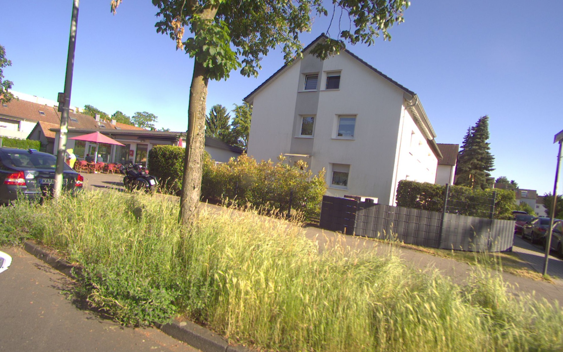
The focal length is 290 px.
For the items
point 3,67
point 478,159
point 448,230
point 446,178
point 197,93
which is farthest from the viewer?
point 478,159

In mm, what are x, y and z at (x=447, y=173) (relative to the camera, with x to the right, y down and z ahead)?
(22721, -1411, 39958)

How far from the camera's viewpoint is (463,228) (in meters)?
8.66

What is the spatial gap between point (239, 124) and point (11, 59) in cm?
3643

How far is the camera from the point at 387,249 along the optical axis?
7501mm

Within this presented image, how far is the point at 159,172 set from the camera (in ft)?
44.7

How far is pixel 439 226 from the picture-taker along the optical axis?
8.51 metres

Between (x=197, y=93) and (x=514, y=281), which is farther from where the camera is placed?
(x=514, y=281)

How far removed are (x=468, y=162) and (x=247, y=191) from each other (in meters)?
45.4

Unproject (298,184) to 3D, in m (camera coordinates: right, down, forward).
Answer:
(0.57, 0.01, 10.68)

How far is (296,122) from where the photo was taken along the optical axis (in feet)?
60.3

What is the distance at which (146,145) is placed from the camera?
76.8ft

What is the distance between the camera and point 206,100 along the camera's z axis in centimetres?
456

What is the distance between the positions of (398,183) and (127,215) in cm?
1443

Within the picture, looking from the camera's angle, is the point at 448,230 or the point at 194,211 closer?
the point at 194,211

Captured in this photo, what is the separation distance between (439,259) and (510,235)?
16.2 ft

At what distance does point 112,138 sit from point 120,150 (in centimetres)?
120

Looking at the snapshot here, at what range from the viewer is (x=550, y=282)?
641cm

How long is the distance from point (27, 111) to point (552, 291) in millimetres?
67195

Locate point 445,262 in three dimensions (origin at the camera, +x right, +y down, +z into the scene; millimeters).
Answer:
(3896, 1820, 6919)

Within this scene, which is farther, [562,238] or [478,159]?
[478,159]

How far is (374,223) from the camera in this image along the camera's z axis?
8.80 metres

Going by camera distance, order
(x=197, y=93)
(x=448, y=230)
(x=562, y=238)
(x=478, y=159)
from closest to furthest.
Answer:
(x=197, y=93), (x=448, y=230), (x=562, y=238), (x=478, y=159)
